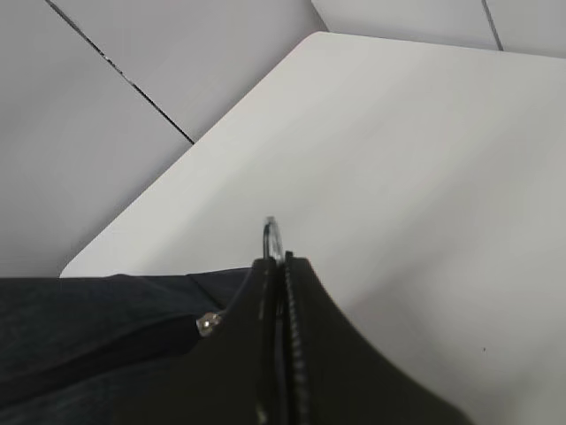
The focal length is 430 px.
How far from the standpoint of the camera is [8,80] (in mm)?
658

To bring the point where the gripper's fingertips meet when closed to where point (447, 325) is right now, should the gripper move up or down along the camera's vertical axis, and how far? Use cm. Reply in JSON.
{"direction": "down", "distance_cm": 5.7}

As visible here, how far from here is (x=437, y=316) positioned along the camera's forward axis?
289 millimetres

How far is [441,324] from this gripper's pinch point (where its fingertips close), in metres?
0.200

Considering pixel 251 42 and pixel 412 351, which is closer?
pixel 412 351

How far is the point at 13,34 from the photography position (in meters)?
0.640

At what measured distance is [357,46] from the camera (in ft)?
2.155

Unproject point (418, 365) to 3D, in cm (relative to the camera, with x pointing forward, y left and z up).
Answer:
(27.4, -8.4, -10.6)

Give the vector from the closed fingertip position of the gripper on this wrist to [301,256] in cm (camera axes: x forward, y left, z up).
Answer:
(29.2, -1.6, -3.2)

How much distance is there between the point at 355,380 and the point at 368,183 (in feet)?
1.218

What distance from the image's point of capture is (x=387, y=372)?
6.8cm

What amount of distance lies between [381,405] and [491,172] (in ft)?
1.078

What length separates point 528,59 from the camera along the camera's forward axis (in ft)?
1.355

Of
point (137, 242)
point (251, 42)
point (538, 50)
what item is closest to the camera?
point (538, 50)

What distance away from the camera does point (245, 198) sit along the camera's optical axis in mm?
551

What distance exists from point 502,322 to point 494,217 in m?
0.084

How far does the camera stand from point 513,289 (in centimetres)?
27.2

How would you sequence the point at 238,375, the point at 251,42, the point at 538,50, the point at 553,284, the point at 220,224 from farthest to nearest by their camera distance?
the point at 251,42 → the point at 220,224 → the point at 538,50 → the point at 553,284 → the point at 238,375

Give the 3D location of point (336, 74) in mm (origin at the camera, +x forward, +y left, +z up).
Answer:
(635, -75, 178)

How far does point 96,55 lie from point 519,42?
1.950 ft

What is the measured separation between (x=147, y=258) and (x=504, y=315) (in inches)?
18.61

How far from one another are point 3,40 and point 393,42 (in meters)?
0.561

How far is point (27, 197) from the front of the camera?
73.1cm

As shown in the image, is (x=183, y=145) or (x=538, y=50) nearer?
(x=538, y=50)

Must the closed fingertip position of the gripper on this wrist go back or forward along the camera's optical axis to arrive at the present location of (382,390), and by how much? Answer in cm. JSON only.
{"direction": "back", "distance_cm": 5.8}

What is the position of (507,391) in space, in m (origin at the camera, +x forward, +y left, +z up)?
(0.235, -0.120, -0.105)
